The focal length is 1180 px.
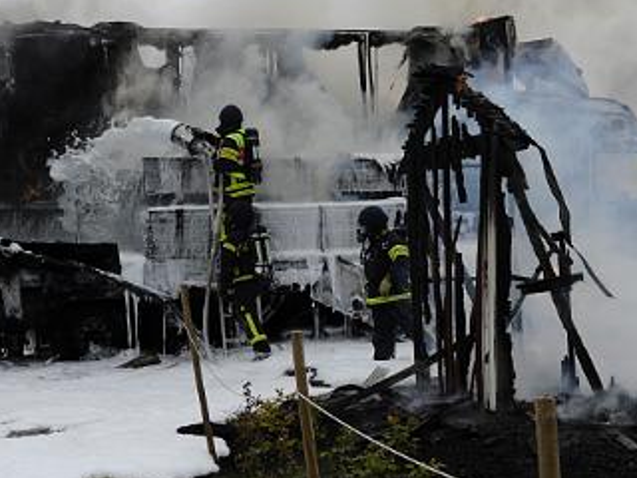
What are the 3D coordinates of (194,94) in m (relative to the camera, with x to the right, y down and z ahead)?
(-1.69, -1.96, 15.96)

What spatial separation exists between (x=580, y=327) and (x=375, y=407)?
332cm

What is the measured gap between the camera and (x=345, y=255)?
15.6 m

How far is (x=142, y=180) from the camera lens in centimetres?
1528

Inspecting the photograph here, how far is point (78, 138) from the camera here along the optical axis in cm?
1548

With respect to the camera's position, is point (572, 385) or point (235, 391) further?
point (235, 391)

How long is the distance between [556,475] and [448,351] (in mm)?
6335

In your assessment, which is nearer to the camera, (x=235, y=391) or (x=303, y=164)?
(x=235, y=391)

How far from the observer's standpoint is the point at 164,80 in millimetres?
15905

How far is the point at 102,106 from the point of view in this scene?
613 inches

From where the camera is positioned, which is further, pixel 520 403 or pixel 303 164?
pixel 303 164

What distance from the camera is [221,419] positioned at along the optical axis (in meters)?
10.8

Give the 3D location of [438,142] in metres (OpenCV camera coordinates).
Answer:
(1.11, -0.90, 11.00)

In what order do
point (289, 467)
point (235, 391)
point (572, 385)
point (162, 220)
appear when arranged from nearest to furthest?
1. point (289, 467)
2. point (572, 385)
3. point (235, 391)
4. point (162, 220)

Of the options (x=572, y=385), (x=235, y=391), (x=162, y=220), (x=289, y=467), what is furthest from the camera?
(x=162, y=220)

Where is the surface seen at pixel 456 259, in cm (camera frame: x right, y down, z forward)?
(124, 18, 1080)

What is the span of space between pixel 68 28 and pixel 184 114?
1921 mm

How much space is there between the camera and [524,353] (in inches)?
486

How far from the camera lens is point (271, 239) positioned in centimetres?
1529

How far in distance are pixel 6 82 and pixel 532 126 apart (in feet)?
23.0

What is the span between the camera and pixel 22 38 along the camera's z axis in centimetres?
1543

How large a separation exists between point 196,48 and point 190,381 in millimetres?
4901

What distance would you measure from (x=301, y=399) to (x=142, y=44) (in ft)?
33.0
